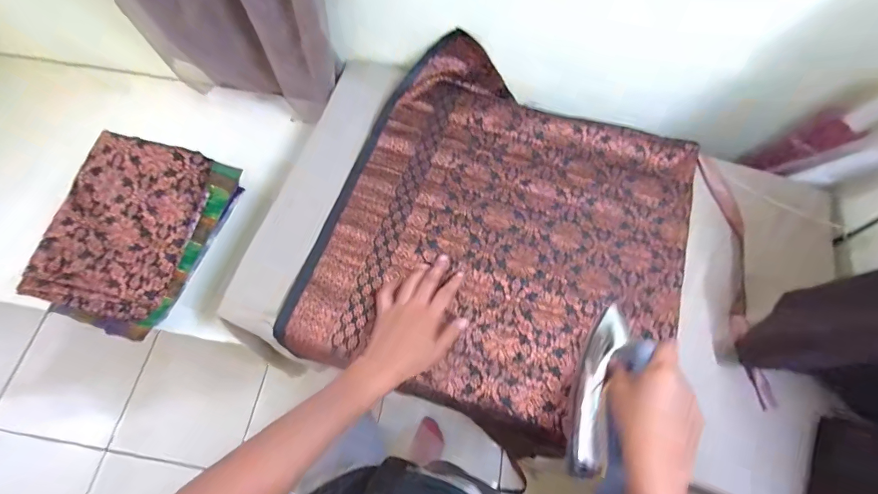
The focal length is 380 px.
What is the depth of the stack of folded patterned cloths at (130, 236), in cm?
58.6
